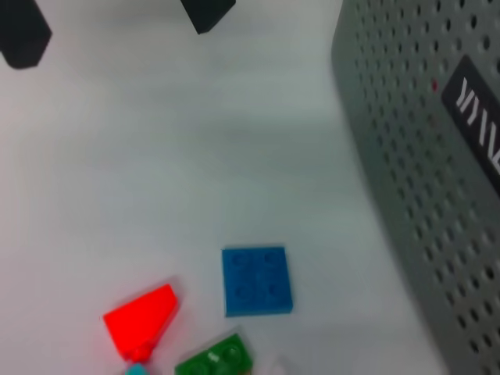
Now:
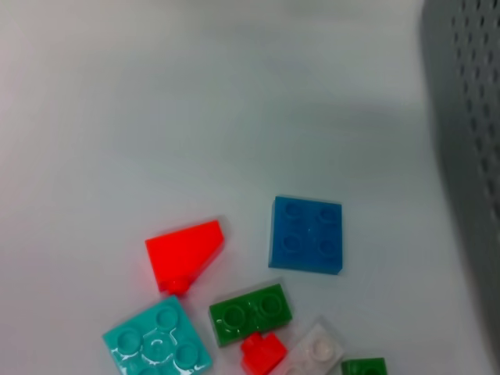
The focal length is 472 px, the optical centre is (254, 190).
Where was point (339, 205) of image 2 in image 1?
[282, 248]
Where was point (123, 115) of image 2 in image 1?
[67, 194]
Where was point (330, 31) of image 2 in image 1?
[252, 82]
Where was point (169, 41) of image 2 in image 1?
[102, 115]
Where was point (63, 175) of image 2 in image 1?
[15, 263]
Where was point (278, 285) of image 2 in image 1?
[236, 335]
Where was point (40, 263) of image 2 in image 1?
[5, 354]
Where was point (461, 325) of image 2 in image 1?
[408, 340]
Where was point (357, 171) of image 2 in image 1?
[295, 211]
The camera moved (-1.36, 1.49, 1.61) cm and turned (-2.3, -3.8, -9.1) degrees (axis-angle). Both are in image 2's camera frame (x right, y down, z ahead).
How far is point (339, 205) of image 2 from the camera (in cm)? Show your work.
Match in image 1: (282, 248)
Lens distortion: small
Without the rotation = (282, 248) rotated by (2.3, 3.8, 9.1) degrees = (305, 235)
Parallax in x = 305 - 339 = -34 px
Pixels from centre = 305 - 254 = 51 px
Depth = (focal length × move right - pixels from centre × move ahead) / parallax = (472 × (-1.36) - 51 × 1.61) / (-34) = (-641.92 - 82.11) / (-34) = -724.03 / (-34) = 21.3 cm
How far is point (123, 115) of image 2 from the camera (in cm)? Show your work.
Match in image 1: (67, 194)
Lens distortion: small
Without the rotation = (67, 194) rotated by (2.3, 3.8, 9.1) degrees = (105, 149)
Parallax in y = 149 - 115 = 34 px
Pixels from centre = 149 - 190 = -41 px
Depth = (focal length × move down - pixels from centre × move ahead) / parallax = (472 × 1.49 - (-41) × 1.61) / 34 = (703.28 - (-66.01)) / 34 = 769.29 / 34 = 22.6 cm
